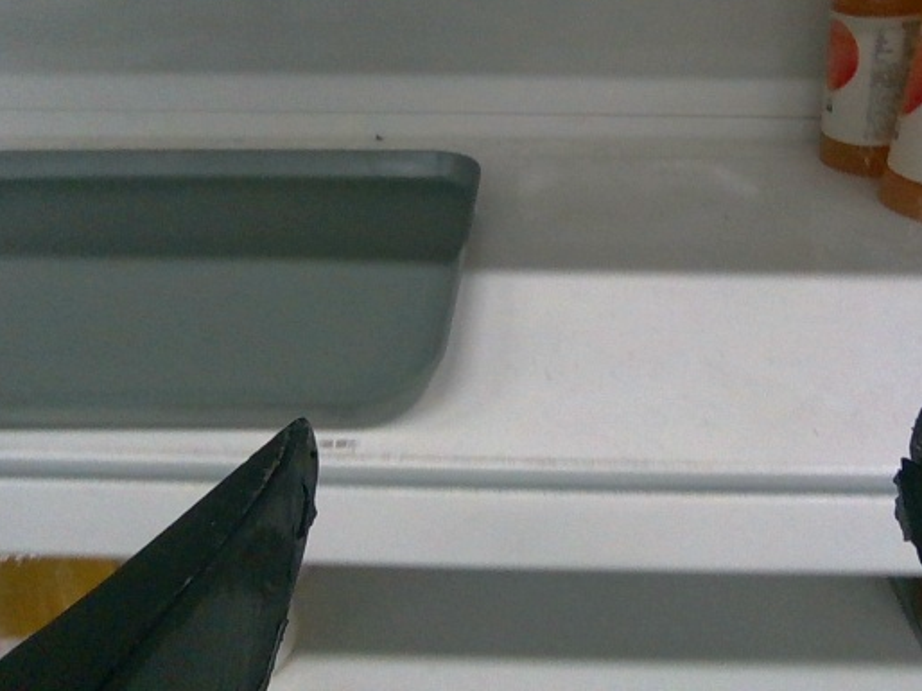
Check whether the white shelf board @ <702, 341> lies right of the TCP. Yes or no?
Yes
The gripper tips — how far from the tray in cm? No need to be exact.
25
How far must the jaws travel forward to reach the level of the white shelf board @ <702, 341> in cm? No need to be exact.
19
